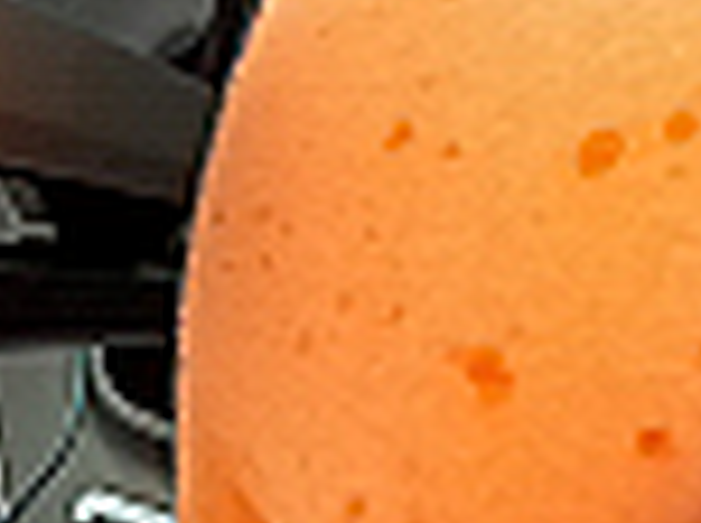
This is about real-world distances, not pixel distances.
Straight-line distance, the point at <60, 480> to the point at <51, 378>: 6.3 cm.
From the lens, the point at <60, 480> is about 47.1 cm away.
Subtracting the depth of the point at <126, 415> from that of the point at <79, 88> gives -25.5 cm.
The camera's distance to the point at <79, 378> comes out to 46.7 cm.
